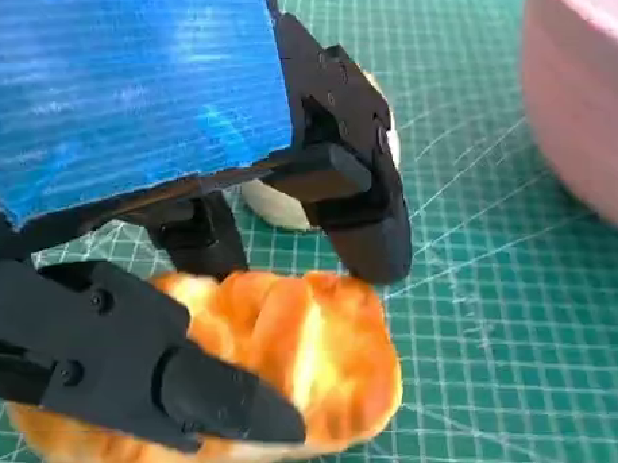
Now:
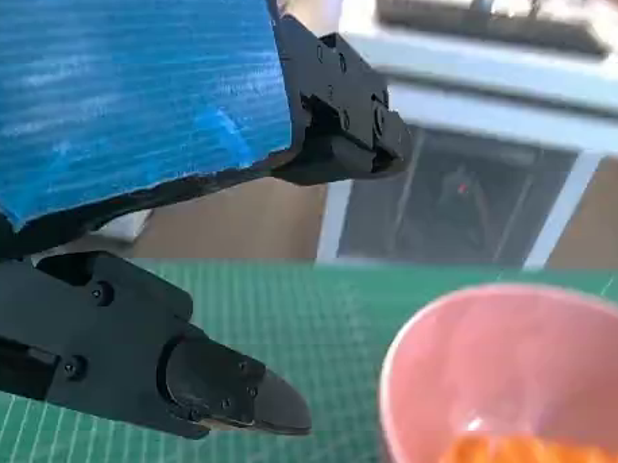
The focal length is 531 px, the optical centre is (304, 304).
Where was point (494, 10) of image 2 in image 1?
out of view
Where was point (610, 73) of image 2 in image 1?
out of view
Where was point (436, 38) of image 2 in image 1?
out of view
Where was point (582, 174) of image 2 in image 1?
out of view
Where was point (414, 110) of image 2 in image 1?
out of view
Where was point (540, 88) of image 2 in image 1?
out of view
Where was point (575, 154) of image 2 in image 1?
out of view
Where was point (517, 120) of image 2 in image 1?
out of view
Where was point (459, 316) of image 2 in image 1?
out of view
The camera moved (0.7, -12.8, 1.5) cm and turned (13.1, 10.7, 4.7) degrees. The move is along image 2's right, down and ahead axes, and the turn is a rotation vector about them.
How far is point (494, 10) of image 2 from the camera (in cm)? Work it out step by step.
Match in image 1: out of view, so can't triangulate
Estimated depth ≈ 112.2 cm
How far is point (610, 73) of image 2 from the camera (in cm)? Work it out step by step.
Match in image 1: out of view, so can't triangulate
Estimated depth ≈ 93.9 cm
